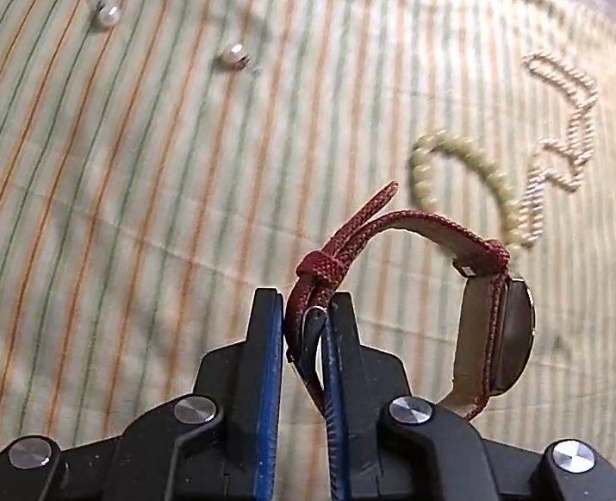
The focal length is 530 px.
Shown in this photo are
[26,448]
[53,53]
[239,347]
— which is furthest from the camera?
[53,53]

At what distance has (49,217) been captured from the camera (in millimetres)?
168

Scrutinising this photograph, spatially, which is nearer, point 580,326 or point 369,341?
point 369,341

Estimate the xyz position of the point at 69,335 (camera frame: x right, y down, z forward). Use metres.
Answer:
(-0.078, 0.030, 0.163)

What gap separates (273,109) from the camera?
20.8 cm

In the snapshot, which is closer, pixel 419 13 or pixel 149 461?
pixel 149 461

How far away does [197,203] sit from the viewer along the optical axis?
0.617ft

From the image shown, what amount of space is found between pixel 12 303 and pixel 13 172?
46mm

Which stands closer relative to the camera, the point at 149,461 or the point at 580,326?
the point at 149,461

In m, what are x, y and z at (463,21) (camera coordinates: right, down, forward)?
(0.085, -0.121, 0.258)

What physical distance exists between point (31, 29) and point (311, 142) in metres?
0.124

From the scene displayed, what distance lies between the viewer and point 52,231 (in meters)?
0.168

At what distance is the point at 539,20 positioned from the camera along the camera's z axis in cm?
27.9

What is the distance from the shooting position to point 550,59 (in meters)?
0.271

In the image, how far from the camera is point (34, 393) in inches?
6.10

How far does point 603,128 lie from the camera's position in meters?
0.278

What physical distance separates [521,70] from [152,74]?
195 millimetres

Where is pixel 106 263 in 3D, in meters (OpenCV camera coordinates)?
(-0.068, 0.006, 0.172)

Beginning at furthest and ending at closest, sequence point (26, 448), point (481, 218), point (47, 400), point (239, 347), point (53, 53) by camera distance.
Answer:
point (481, 218) > point (53, 53) > point (47, 400) > point (239, 347) > point (26, 448)

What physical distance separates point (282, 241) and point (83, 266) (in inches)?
2.85

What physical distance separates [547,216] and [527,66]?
0.289 ft

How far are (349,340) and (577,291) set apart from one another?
18.4cm

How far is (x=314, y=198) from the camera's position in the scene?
0.672 feet
